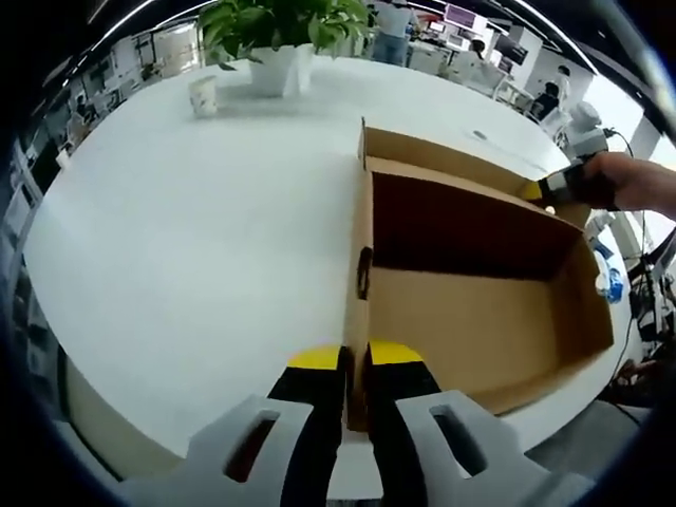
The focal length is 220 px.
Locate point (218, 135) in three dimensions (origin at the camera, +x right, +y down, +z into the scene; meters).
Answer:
(-0.226, -0.191, 0.309)

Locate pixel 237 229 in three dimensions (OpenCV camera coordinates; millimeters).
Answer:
(-115, -16, 214)

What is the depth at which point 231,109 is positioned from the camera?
370mm

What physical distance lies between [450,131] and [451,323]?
1.318ft

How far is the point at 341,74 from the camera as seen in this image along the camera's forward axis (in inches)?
21.36

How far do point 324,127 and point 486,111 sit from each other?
0.634 metres

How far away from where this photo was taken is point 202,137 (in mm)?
306

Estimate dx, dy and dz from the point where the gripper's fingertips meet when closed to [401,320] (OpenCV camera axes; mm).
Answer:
(48, 12, 49)

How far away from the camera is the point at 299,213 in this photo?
0.233 m

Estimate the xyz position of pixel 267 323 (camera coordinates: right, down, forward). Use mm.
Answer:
(-66, 66, 170)

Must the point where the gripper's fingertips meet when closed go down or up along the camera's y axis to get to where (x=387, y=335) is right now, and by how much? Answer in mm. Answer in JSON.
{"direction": "down", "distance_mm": 22}

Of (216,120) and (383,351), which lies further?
(216,120)

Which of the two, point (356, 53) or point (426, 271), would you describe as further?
point (356, 53)

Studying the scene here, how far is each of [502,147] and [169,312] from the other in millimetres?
680

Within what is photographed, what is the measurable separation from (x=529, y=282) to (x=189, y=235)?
15.77 inches

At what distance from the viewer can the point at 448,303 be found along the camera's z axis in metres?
0.183

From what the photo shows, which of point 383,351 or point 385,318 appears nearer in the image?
point 383,351

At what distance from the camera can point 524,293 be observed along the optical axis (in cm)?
19.4

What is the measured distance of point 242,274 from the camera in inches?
7.47

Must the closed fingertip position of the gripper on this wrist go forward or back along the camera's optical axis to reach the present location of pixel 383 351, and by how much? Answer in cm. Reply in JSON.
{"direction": "back", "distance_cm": 3.4}

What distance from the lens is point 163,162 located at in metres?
0.269

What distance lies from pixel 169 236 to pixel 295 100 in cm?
36.6

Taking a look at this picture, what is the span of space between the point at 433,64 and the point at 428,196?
127.79 inches

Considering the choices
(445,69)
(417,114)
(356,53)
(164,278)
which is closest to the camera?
(164,278)

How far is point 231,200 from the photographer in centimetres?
23.5

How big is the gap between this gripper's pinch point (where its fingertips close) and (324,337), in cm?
5.4

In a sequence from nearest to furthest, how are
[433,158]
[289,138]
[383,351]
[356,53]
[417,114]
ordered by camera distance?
[383,351], [433,158], [289,138], [417,114], [356,53]
